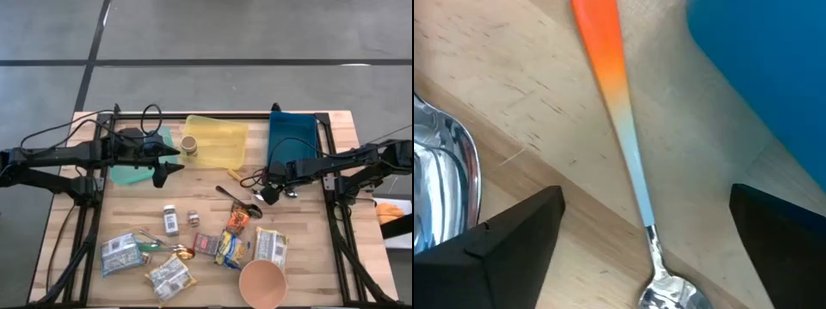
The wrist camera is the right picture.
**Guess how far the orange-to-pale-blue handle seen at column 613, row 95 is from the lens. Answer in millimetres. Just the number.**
99

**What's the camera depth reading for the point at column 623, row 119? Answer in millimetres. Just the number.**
101

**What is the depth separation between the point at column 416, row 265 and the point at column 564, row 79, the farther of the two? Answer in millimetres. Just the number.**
57

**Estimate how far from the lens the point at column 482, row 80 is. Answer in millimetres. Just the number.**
98

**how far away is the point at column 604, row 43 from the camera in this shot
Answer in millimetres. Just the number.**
96

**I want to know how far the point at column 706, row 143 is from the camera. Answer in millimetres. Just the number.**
105

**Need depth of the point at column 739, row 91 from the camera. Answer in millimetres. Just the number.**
101

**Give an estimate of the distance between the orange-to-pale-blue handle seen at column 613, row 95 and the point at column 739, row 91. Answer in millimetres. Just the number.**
46

